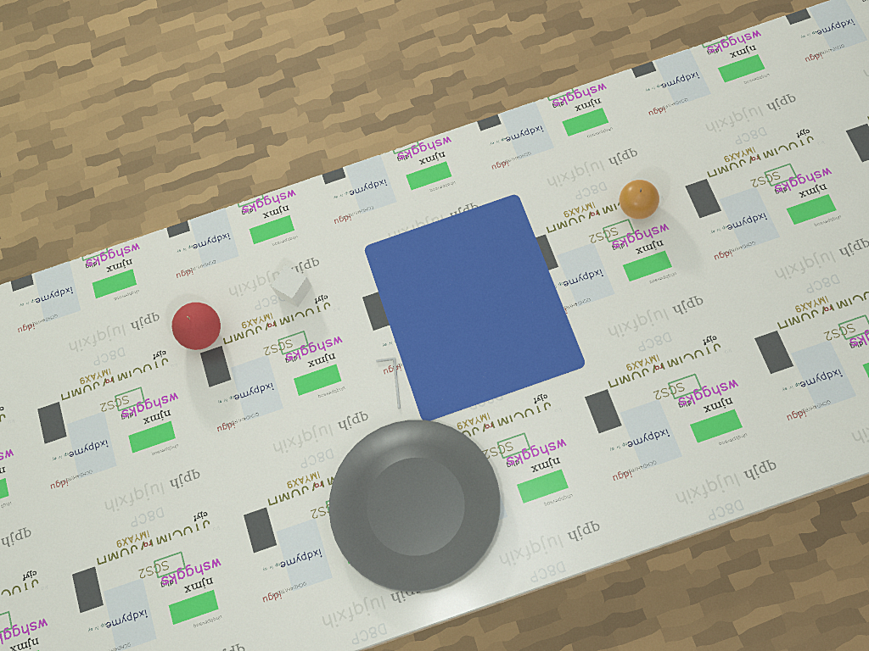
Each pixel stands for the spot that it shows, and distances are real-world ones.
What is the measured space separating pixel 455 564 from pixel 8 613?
70.8cm

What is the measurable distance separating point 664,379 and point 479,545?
15.50 inches

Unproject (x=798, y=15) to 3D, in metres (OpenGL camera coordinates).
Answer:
(0.634, 0.541, -1.961)

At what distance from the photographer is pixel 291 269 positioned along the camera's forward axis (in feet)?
6.09

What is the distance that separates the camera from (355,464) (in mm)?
1764

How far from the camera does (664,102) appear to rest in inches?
76.09

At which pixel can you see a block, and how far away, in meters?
(291, 286), 1.845 meters

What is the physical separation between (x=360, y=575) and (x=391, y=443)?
0.686 feet

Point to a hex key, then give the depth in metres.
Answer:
(395, 377), 1.818 metres

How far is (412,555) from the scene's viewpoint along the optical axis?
67.82 inches

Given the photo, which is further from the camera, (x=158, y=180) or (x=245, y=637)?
(x=158, y=180)

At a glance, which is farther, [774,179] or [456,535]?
[774,179]

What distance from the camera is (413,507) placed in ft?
5.73

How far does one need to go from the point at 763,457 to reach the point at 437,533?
51.3 cm

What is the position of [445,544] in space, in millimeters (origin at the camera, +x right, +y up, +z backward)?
(16, -336, -1723)

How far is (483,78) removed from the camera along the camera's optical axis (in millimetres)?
2989

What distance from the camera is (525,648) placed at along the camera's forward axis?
98.79 inches

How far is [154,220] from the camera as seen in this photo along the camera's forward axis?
9.683ft

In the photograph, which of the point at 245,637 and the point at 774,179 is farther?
the point at 774,179
